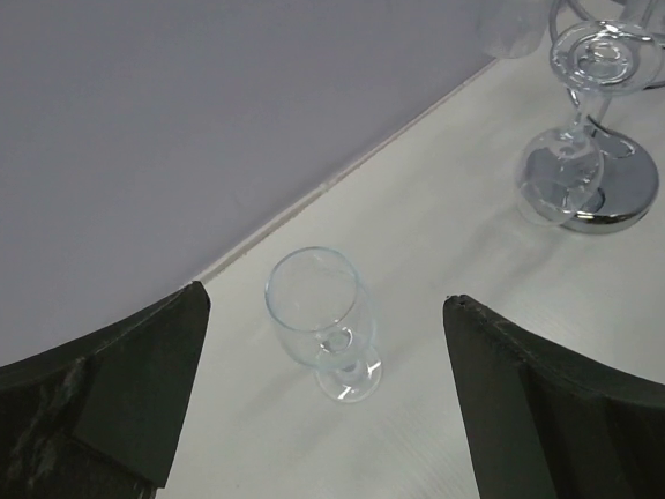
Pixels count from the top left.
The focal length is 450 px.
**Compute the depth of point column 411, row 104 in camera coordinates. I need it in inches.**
24.0 inches.

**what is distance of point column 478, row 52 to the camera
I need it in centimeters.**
62.5 centimeters.

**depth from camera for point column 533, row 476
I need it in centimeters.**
8.5 centimeters.

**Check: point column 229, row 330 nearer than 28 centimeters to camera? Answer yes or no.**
No.

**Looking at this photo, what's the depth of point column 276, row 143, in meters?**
0.499 meters.

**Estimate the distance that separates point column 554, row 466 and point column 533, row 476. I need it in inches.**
0.4 inches.

